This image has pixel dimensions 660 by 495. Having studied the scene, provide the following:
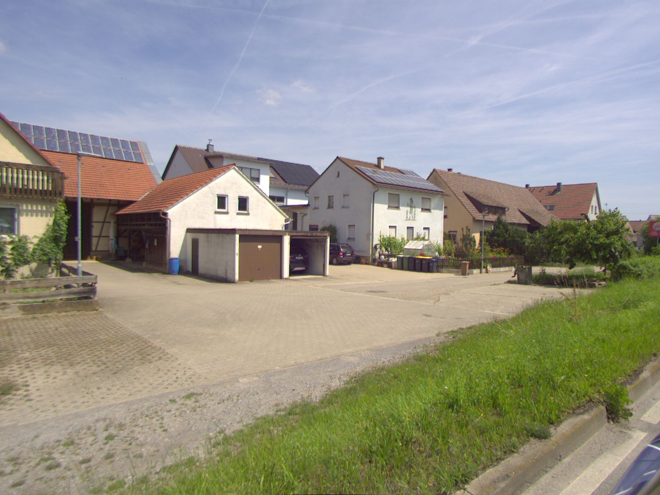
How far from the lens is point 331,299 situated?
1454cm

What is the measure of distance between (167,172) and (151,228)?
64.2 feet

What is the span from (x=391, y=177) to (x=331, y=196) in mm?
5878

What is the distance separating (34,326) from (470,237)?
4247 centimetres

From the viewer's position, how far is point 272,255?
69.5 feet

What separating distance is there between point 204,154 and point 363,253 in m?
19.2

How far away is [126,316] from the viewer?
10.6 meters

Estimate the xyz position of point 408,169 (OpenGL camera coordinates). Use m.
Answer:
(8.37, 7.99, -43.38)

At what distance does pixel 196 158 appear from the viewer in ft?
130

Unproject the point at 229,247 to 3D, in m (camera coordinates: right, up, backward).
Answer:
(-4.90, 0.01, -20.04)

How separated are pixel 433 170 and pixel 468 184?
5.34 metres

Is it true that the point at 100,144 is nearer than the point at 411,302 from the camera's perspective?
No

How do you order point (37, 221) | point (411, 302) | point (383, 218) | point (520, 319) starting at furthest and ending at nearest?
point (383, 218) → point (37, 221) → point (411, 302) → point (520, 319)

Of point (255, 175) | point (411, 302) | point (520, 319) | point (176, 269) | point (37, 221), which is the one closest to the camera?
point (520, 319)

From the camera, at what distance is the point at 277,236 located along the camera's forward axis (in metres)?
21.3

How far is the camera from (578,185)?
70.5m

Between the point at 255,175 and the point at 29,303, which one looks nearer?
the point at 29,303

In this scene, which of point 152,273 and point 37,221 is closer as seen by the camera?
point 37,221

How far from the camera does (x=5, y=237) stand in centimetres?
1575

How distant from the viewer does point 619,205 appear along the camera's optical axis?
21099 mm

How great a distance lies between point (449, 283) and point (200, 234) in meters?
13.8

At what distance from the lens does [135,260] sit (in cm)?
3198

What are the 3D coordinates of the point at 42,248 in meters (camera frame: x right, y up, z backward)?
(-10.99, -0.05, -15.71)
